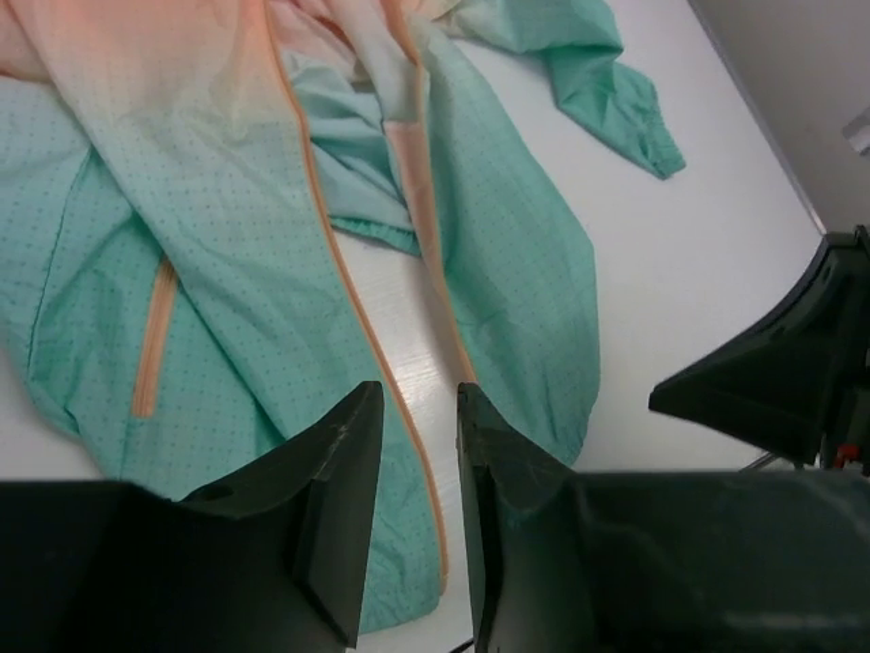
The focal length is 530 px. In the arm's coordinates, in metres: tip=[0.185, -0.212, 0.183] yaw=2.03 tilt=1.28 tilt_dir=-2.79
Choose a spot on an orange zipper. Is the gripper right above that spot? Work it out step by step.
Orange zipper: pixel (165, 291)
Spot straight below the gripper: (321, 470)
Error right in the image ≈ -0.097 m
Error up in the image ≈ 0.094 m
Image right, in the arm's axes = (cos(yaw), sin(yaw)) = (cos(2.03), sin(2.03)) = (-0.443, 0.896)
Image up, in the arm's axes = (-sin(yaw), cos(yaw)) = (-0.896, -0.443)
Move = error right · image right + error up · image up = -0.097 · (-0.443, 0.896) + 0.094 · (-0.896, -0.443) = (-0.041, -0.129) m
Target = tip + move = (0.185, -0.212) + (-0.041, -0.129) = (0.144, -0.341) m
Length of the move = √((-0.041)² + (-0.129)²) = 0.135 m
Lined up (within 0.02 m)? 0.135 ≥ 0.02, so no
